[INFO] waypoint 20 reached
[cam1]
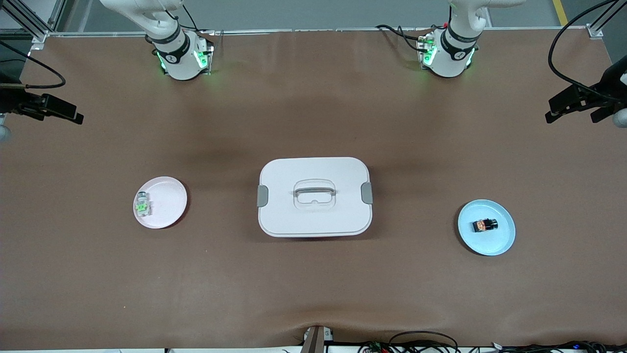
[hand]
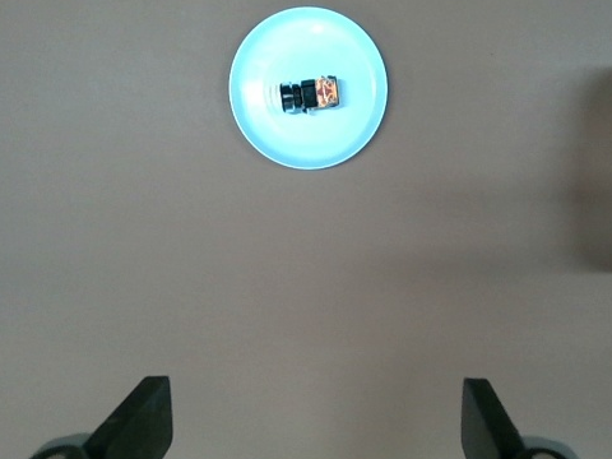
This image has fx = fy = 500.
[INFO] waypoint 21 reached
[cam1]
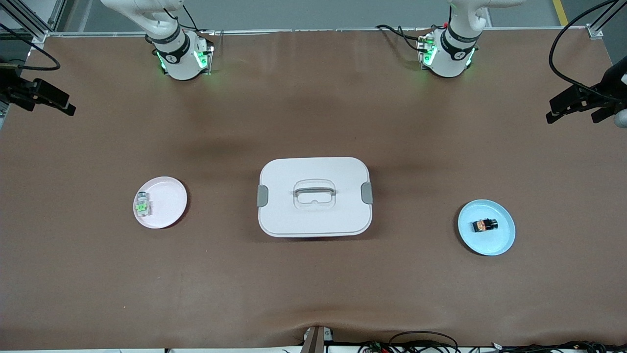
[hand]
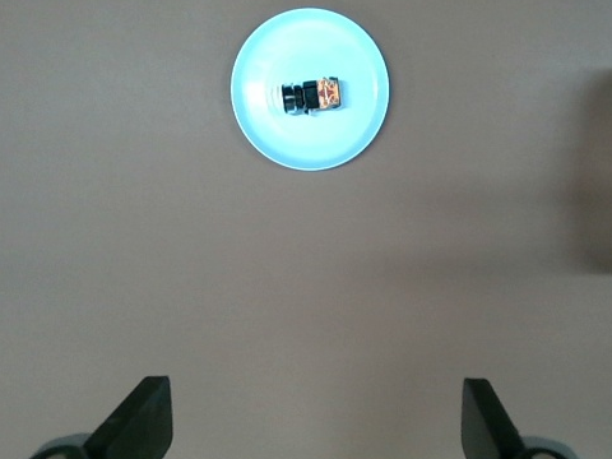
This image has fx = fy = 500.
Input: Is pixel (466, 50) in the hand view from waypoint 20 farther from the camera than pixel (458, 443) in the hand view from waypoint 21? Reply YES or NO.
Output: NO
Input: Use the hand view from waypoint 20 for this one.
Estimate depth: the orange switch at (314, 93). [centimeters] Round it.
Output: 57
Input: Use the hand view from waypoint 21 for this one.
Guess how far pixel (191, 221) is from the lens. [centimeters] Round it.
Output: 64
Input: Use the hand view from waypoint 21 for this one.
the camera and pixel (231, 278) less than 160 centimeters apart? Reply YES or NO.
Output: YES
